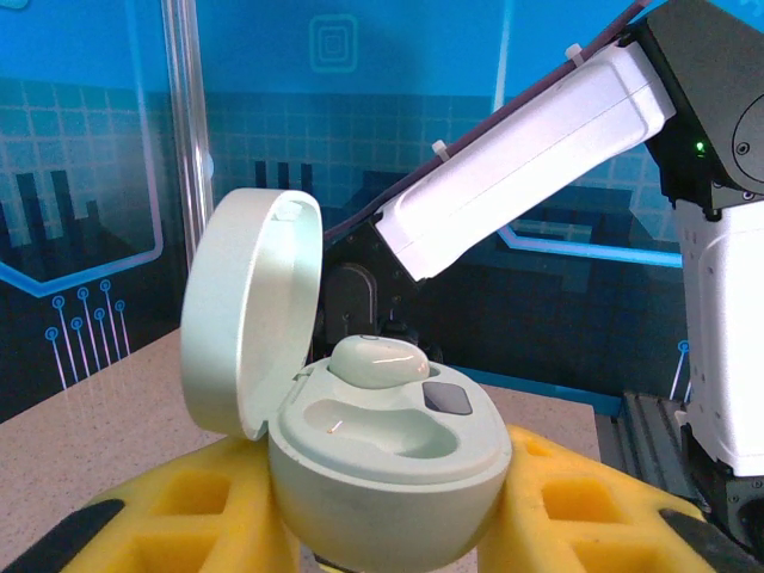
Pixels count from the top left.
If a person described the lid as being to the left of the seated earbud near 373,363 here, did they get it right?
yes
Would a gripper moving from the lid to the seated earbud near 373,363 need to go leftward in the frame?
no
